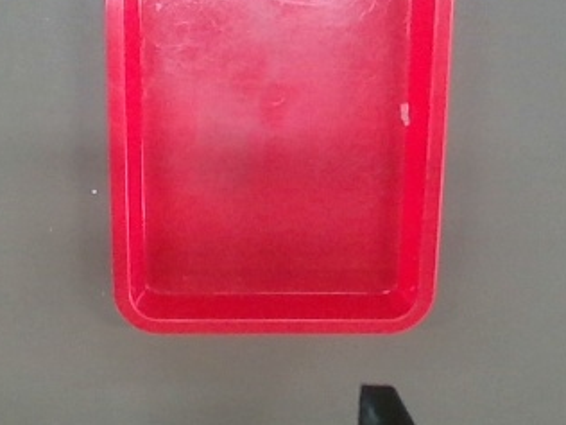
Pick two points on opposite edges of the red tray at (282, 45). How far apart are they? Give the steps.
True size ≈ 26.0 cm
Edges: (110, 124), (443, 124)
Apparent size = 443 - 110 = 333 px
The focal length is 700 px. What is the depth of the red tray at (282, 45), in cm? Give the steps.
Distance = focal length × true size / apparent size = 700 × 26.0 / 333 = 54.7 cm
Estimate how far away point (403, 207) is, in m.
0.58
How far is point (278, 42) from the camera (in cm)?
55.6
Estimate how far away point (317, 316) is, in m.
0.57
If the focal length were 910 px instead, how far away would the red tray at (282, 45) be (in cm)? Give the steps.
Distance = focal length × true size / apparent size = 910 × 26.0 / 333 = 71.1 cm
